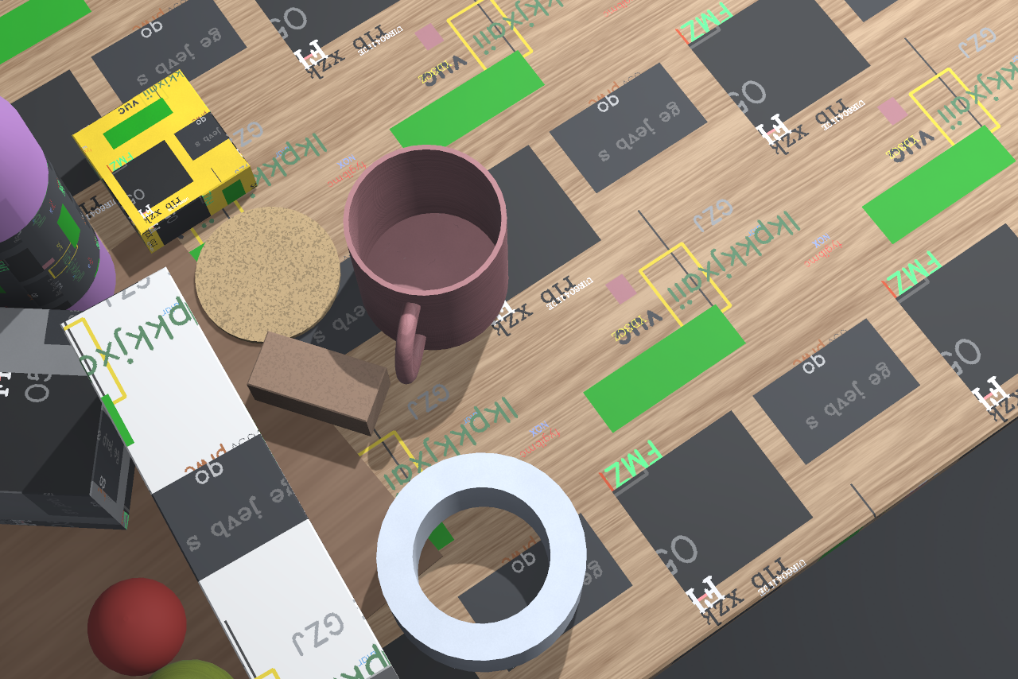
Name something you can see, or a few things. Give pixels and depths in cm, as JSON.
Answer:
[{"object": "coaster", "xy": [267, 274], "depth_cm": 99.7}, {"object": "box", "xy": [165, 161], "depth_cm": 99.2}]

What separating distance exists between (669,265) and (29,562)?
16.54 inches

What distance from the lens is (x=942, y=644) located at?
182.7 cm

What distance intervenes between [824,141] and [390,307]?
0.999 feet

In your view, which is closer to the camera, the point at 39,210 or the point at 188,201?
the point at 39,210

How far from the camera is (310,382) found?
94.4 centimetres

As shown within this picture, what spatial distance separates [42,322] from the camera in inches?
35.50

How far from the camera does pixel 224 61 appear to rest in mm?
1051

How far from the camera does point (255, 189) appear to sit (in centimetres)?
102.1

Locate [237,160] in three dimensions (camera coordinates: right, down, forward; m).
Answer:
(-0.166, -0.109, 0.992)

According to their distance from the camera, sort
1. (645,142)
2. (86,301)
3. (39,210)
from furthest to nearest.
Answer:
(645,142) > (86,301) > (39,210)

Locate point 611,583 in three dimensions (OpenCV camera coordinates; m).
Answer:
(0.059, 0.141, 0.939)

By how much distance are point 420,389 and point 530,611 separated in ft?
0.536

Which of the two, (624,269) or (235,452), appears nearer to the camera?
(235,452)

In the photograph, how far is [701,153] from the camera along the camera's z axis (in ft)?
3.368

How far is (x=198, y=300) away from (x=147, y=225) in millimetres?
55

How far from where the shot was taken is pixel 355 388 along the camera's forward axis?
943 mm

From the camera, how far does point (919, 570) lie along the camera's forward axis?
6.084 feet
